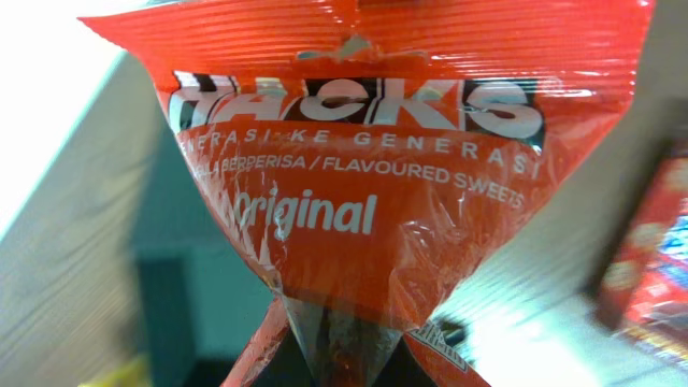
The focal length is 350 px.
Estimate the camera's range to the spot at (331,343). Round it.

6 cm.

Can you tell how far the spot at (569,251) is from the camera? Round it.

27 cm.

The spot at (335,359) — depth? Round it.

6 cm.

